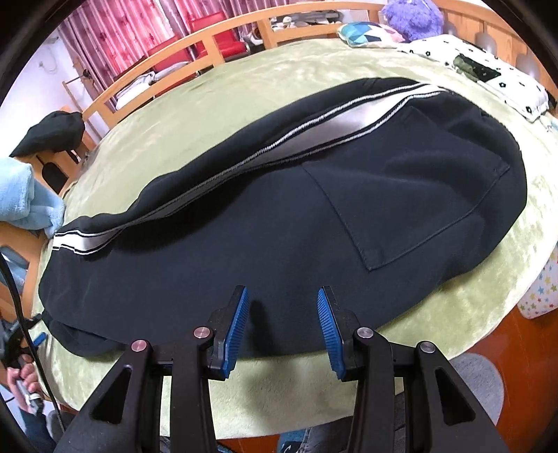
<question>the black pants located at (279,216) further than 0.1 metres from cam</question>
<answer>yes</answer>
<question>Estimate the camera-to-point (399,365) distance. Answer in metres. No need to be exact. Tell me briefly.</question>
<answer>The z-distance from the camera to point (399,365) is 0.06 metres.</answer>
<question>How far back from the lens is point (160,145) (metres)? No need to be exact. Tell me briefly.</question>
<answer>Point (160,145) sits 0.42 metres from the camera.</answer>
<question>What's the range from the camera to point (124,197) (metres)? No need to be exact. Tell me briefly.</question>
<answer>The estimated depth of point (124,197) from the camera is 0.35 metres.</answer>
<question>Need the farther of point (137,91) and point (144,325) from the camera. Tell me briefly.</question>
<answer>Given point (137,91) and point (144,325), the farther one from the lens is point (137,91).</answer>
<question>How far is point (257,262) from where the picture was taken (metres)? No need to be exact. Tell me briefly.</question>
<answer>Point (257,262) sits 0.17 metres from the camera.</answer>
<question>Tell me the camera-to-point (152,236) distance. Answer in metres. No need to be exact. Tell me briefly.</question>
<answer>The estimated depth of point (152,236) from the camera is 0.21 metres.</answer>
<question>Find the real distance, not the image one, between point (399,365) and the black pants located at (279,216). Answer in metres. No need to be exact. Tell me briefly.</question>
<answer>Measured point to point, point (399,365) and the black pants located at (279,216) are 0.14 metres apart.</answer>
